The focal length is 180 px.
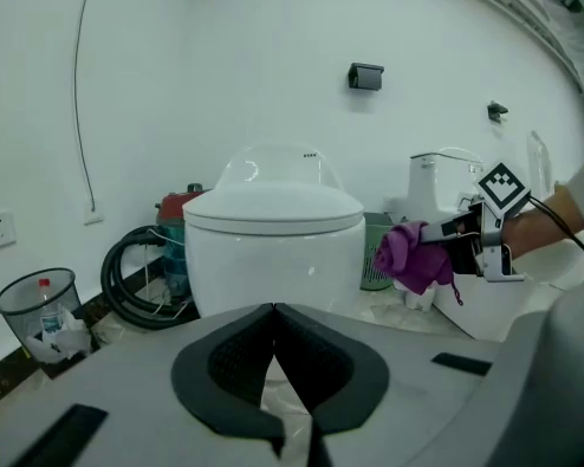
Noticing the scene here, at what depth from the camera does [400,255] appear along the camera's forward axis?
27.6 cm

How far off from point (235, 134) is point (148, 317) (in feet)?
3.169

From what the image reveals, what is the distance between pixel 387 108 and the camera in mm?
845

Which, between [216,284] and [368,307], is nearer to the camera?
[216,284]

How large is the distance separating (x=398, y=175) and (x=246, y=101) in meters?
0.982

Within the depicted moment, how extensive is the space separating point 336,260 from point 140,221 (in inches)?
34.99

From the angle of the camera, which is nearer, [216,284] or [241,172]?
[216,284]

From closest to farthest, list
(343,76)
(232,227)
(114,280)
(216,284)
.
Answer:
(232,227)
(216,284)
(114,280)
(343,76)

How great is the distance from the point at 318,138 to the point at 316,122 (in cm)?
9.5

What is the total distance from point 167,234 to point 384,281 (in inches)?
37.90

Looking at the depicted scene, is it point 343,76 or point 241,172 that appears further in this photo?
point 343,76

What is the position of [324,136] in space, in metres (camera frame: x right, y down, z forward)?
(0.187, -0.527, 0.896)

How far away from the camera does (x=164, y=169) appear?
0.801 m

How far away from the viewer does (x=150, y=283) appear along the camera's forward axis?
0.721m

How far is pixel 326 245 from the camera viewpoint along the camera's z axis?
9.03 inches

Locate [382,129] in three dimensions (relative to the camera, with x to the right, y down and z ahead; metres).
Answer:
(0.533, -0.582, 0.882)

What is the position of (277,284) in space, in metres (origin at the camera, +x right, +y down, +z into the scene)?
(-0.018, 0.064, 0.221)

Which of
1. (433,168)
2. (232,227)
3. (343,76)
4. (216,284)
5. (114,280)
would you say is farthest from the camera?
(343,76)

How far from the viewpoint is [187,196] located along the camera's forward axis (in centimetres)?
65.0

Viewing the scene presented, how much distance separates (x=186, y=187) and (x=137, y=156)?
0.371 m

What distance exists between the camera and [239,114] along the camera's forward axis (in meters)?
0.848

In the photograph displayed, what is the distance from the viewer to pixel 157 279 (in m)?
0.759

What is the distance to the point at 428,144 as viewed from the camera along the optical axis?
90.1 centimetres
